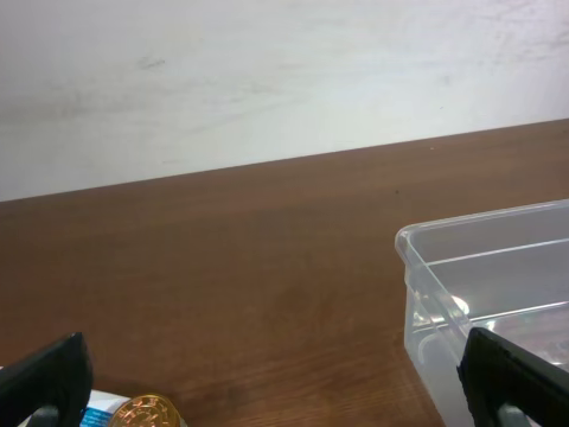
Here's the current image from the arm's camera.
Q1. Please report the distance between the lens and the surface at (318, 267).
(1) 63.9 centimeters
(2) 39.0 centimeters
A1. (2) 39.0 centimeters

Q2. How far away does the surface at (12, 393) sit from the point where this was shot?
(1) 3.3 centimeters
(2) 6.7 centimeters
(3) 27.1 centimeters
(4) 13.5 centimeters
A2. (2) 6.7 centimeters

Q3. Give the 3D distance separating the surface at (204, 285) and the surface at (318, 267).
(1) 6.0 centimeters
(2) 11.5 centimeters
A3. (2) 11.5 centimeters

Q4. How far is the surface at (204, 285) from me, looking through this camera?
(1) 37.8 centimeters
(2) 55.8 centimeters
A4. (1) 37.8 centimeters

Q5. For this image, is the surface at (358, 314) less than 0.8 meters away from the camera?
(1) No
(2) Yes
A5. (2) Yes

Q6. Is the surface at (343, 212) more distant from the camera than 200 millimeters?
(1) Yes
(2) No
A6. (1) Yes

